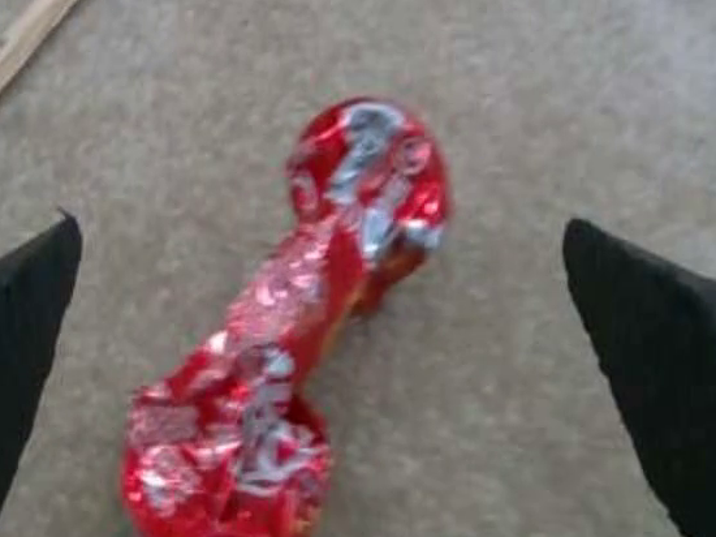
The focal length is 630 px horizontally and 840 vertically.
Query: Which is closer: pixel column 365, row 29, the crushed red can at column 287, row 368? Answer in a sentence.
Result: The crushed red can at column 287, row 368 is closer to the camera.
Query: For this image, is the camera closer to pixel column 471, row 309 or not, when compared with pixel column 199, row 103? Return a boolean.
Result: True
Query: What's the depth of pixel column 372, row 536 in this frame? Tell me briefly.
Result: 22.3 cm.
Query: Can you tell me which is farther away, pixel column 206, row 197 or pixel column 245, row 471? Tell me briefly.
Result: Pixel column 206, row 197 is the more distant one.
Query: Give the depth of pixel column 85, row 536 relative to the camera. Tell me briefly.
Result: 20.6 cm or so.
